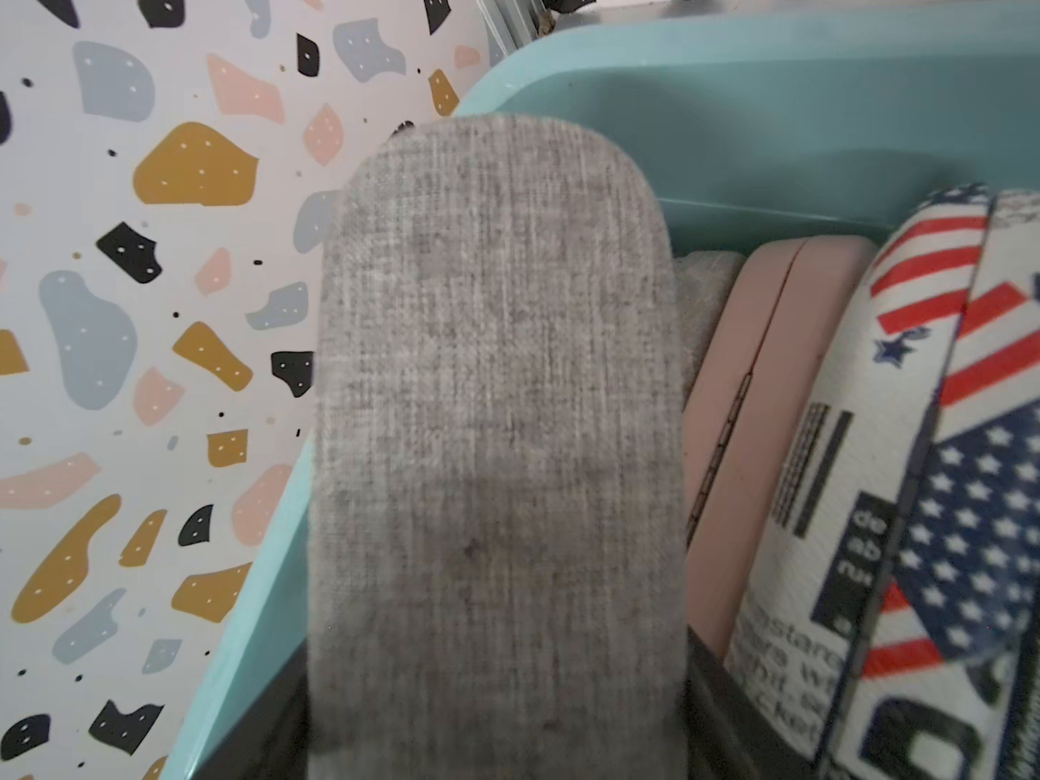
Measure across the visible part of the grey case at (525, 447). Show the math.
True size ≈ 5.5 cm
Endpoints: (315, 447), (682, 447)
Size in the image = 682 - 315 = 367 px
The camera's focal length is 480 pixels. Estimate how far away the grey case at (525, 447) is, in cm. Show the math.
Depth = focal length * true size / size in the image = 480 * 5.5 / 367 = 7.2 cm
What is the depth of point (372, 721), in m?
0.067
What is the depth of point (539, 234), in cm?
7.4
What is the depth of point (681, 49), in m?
0.119
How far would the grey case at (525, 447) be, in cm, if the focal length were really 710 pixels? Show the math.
Depth = focal length * true size / size in the image = 710 * 5.5 / 367 = 10.6 cm
